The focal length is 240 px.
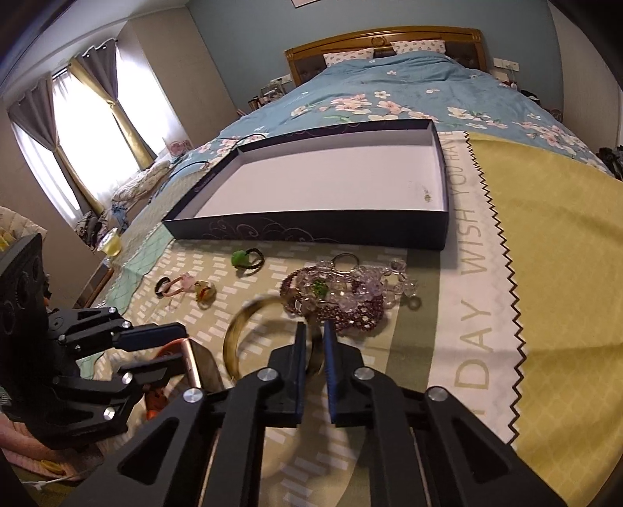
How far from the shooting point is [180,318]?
17.7cm

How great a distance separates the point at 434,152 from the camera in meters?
0.215

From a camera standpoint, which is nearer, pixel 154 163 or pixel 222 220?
pixel 222 220

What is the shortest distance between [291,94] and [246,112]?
1480 mm

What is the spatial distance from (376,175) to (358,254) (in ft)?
0.341

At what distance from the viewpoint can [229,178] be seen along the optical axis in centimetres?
33.3

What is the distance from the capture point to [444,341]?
10.6cm

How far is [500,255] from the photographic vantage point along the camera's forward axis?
0.123m

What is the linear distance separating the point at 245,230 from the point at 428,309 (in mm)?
156

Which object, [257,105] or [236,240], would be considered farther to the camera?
[257,105]

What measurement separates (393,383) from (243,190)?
279 mm

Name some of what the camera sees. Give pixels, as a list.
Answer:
- gold bangle (238, 332)
- watch band (187, 359)
- wooden headboard (386, 39)
- window (78, 137)
- yellow-green cloth (545, 273)

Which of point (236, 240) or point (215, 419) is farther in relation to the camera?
point (236, 240)

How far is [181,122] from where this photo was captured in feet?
5.979

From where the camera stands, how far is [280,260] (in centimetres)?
18.2

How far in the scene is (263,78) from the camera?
195.1 centimetres

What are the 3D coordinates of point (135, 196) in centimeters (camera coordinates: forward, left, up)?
(163.6, 158.6, 65.8)

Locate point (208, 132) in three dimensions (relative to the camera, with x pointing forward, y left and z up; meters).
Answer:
(2.143, 1.156, 1.516)
